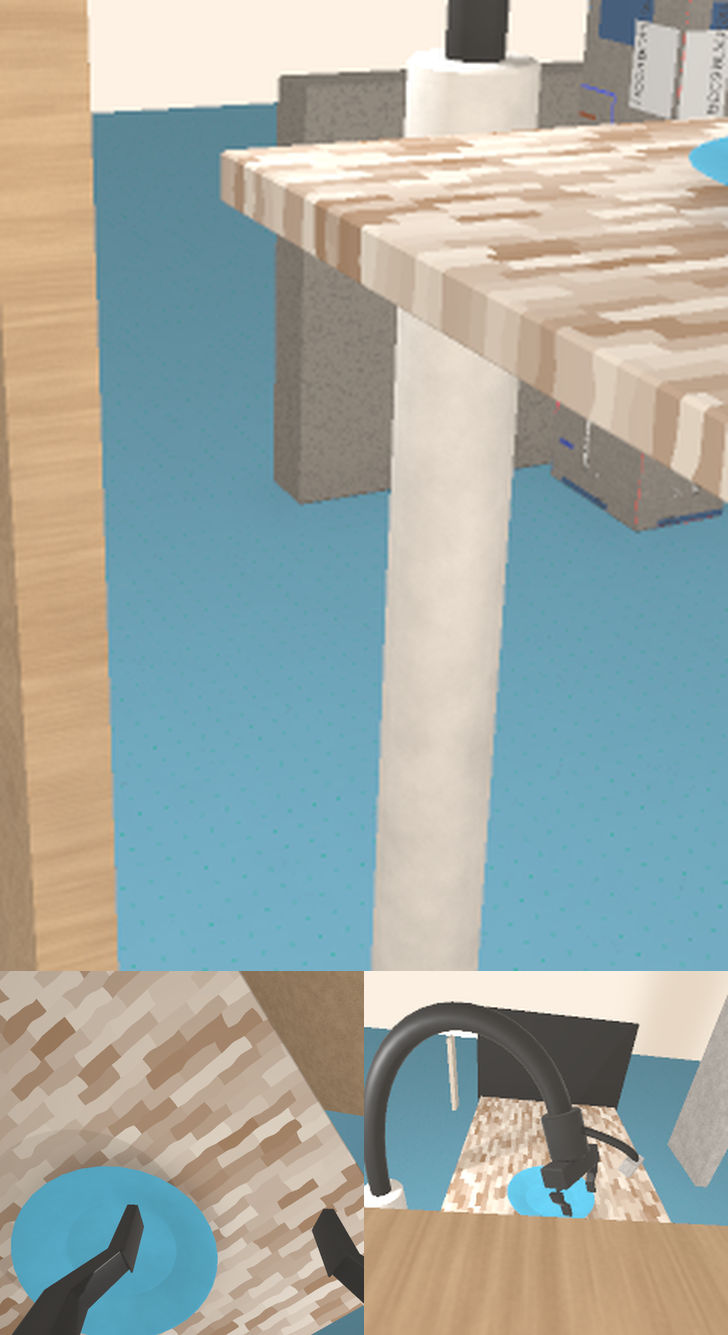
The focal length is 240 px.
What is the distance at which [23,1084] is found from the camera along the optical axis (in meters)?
0.237

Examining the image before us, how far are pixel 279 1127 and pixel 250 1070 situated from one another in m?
0.063

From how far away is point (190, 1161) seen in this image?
0.801 ft

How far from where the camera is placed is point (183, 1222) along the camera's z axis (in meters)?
0.249

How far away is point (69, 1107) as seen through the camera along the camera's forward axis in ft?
0.786

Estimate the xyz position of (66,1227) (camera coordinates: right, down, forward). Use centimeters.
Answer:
(-12.2, 7.9, 26.8)

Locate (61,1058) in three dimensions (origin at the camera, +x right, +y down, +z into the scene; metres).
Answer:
(-0.108, -0.086, 0.228)

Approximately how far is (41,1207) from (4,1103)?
104mm

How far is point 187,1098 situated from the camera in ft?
0.748

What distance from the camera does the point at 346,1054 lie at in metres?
0.531

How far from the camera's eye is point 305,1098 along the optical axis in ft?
0.717

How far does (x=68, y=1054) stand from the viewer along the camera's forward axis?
227 millimetres

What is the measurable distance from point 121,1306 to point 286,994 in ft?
2.516

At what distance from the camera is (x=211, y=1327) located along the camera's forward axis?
299 mm

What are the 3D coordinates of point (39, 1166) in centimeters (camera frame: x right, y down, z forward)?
(-14.3, 1.3, 25.8)
